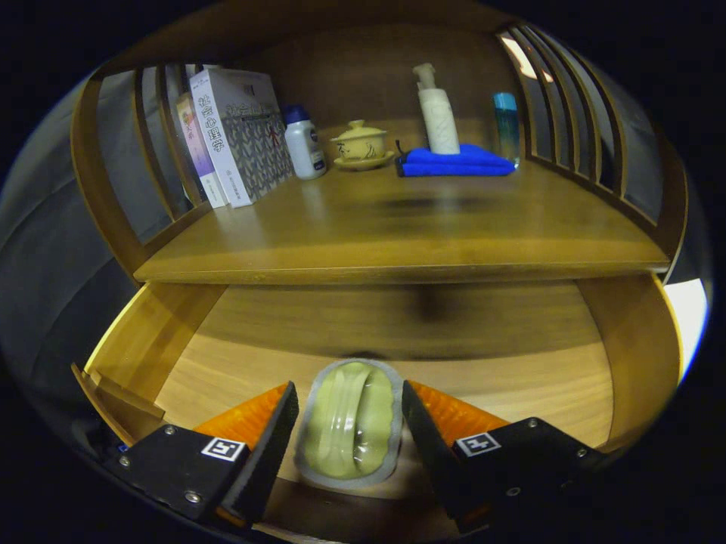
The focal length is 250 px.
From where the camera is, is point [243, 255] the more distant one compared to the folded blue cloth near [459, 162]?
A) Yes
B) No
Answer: B
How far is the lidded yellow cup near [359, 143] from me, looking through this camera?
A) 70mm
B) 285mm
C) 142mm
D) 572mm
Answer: B
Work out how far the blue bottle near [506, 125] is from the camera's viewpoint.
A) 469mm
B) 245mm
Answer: B
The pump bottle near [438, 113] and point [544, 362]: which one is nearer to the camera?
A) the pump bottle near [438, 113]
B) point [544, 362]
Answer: B
